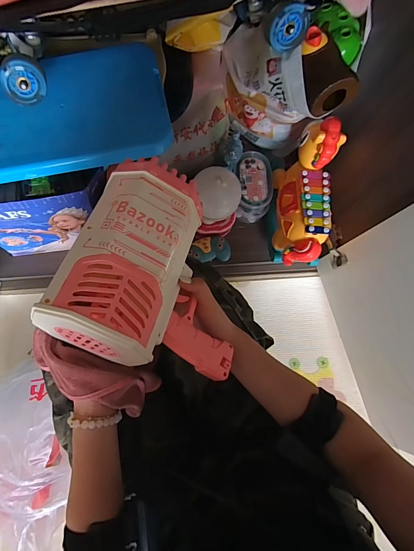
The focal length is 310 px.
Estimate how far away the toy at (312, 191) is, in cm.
67.7
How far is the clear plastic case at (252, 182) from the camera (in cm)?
78.3
